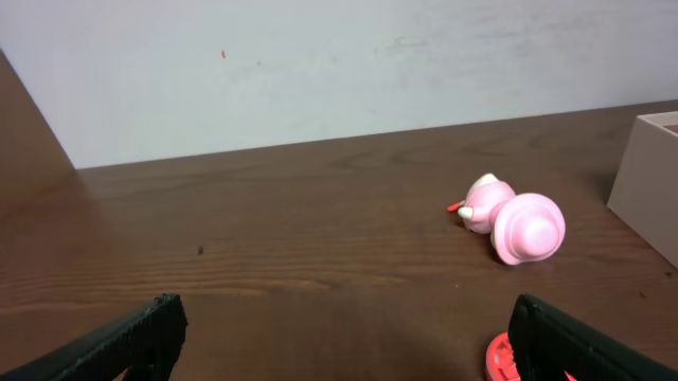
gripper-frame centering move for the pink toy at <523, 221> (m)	0.157 to the right and 0.080 down
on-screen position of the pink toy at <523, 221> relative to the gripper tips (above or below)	above
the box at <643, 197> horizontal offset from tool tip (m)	0.289 to the right
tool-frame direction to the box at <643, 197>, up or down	down
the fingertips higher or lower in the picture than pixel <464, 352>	higher
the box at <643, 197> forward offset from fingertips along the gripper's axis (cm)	22.0
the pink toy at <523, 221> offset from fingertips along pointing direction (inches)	7.2
